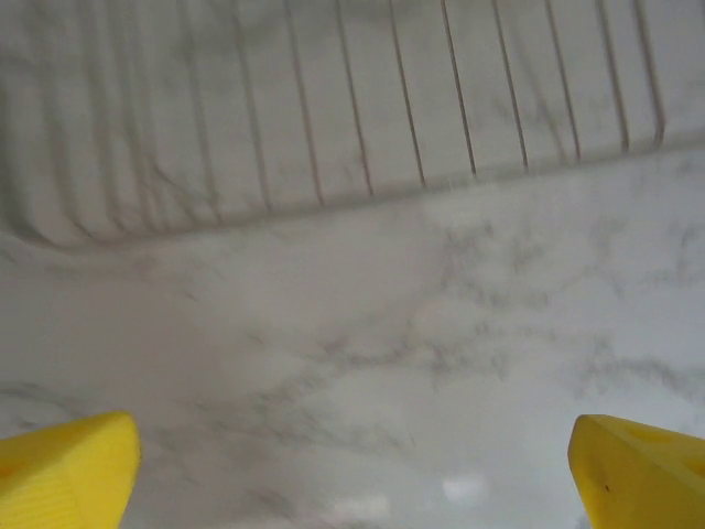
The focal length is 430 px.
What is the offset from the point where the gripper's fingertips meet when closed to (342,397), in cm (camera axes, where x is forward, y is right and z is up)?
(17.5, -0.7, -4.4)

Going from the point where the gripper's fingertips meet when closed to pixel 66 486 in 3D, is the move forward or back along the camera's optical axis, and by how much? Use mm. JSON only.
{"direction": "back", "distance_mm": 22}

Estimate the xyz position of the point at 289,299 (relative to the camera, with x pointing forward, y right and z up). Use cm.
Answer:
(27.0, -3.9, -1.9)

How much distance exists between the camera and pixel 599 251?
0.269 metres

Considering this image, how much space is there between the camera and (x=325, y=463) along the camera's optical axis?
0.267 m

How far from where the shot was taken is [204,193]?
27.3 centimetres

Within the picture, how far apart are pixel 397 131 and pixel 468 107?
48 millimetres

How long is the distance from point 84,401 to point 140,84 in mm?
204

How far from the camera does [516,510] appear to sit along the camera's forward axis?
0.868 feet

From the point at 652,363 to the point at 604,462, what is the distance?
23.2cm

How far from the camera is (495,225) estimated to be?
270mm

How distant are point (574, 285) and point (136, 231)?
0.277m

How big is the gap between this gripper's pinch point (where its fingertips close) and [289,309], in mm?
182

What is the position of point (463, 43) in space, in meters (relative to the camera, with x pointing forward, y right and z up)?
(0.274, 0.071, 0.143)

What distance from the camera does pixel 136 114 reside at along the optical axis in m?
0.275

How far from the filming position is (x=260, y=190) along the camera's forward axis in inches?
10.73

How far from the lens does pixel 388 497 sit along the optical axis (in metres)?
0.266

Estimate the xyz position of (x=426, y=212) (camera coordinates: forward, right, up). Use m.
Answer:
(0.271, 0.047, 0.035)

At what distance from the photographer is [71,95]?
276 millimetres

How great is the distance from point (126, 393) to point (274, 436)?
9.7 centimetres

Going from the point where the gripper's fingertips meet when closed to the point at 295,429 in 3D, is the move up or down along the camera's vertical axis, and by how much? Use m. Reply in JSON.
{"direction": "down", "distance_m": 0.064}

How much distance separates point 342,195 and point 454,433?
16.3cm
